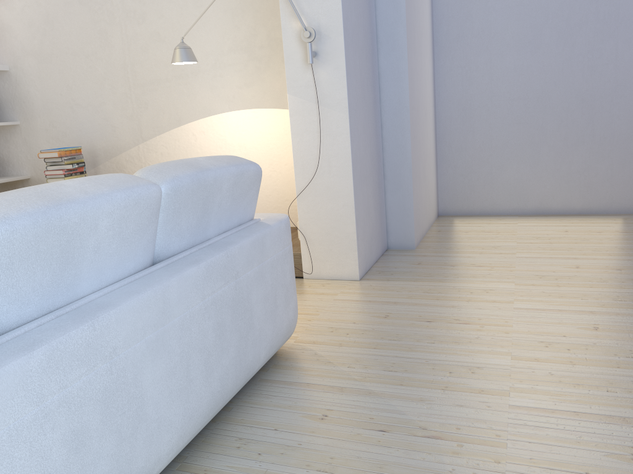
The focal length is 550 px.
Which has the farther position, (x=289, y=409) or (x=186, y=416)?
(x=289, y=409)

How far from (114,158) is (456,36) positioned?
2.95 metres

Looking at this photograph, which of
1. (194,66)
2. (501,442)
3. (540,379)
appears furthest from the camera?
(194,66)

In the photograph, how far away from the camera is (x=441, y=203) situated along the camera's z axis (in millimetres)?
4808

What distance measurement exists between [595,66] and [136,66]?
3.49m

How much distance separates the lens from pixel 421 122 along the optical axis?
4.00 meters

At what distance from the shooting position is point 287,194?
399cm

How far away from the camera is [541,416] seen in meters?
1.71

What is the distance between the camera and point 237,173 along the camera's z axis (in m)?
1.96

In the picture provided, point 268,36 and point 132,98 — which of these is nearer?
point 268,36

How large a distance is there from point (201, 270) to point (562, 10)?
3821 millimetres

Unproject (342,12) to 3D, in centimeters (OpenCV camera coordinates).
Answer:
(14, -118, 287)

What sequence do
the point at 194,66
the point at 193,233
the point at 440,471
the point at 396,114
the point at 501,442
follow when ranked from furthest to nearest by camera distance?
the point at 194,66 > the point at 396,114 > the point at 193,233 > the point at 501,442 > the point at 440,471

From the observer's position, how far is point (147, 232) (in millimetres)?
1541

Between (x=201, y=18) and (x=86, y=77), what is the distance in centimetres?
115

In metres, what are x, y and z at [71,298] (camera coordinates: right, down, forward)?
(-0.59, 0.15, 1.32)

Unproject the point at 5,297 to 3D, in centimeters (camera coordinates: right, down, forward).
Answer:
(-64, 12, 114)

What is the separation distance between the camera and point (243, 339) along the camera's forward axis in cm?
186

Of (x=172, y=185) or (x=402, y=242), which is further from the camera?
(x=402, y=242)

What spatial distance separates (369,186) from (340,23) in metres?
0.98

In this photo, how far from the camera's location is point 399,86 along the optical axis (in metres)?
3.56

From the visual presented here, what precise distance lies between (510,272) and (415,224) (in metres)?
0.83

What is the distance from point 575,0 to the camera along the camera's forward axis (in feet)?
13.5
